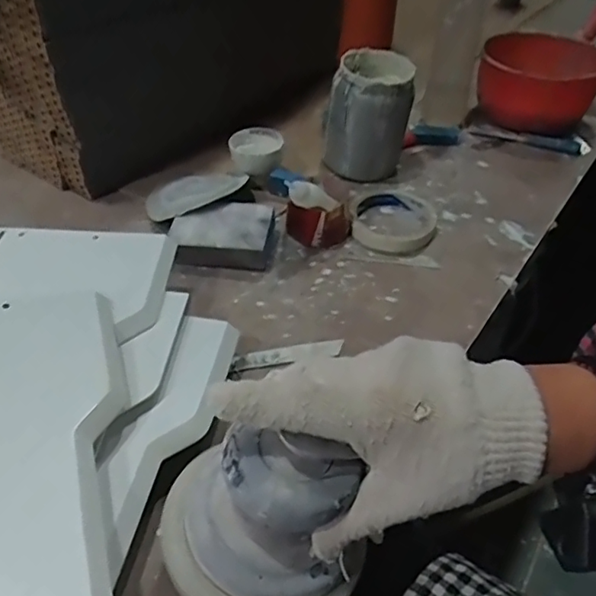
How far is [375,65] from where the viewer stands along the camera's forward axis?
0.661m

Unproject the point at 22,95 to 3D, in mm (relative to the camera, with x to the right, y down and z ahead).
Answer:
(-293, -215, 605)

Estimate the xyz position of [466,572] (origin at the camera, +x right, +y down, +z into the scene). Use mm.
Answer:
(130, 211, 437)

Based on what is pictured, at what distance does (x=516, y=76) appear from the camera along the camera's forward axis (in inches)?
29.65

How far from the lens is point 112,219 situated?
630 mm

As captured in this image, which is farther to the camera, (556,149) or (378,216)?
(556,149)

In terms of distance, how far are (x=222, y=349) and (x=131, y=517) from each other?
143 millimetres

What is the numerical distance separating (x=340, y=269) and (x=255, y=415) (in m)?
0.327

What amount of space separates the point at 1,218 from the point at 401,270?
421mm

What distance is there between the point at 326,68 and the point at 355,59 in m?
0.179

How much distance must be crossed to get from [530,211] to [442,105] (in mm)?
219

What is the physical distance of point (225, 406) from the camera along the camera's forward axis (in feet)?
0.841

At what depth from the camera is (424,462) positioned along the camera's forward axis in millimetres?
269

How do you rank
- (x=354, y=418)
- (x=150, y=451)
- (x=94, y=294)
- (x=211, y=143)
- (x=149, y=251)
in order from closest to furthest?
(x=354, y=418), (x=150, y=451), (x=94, y=294), (x=149, y=251), (x=211, y=143)

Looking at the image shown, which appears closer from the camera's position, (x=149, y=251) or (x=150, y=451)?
(x=150, y=451)

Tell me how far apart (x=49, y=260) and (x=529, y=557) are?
1114mm

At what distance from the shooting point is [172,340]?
0.441 metres

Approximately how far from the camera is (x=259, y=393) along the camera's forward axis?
260 millimetres

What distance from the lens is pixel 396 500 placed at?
0.905ft

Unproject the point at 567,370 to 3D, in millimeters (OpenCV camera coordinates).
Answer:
(144, 38, 303)

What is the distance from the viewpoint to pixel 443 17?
2.371 ft

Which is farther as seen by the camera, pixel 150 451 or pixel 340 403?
pixel 150 451

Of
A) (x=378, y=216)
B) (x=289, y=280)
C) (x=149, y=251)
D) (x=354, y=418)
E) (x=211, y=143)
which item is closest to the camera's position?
(x=354, y=418)
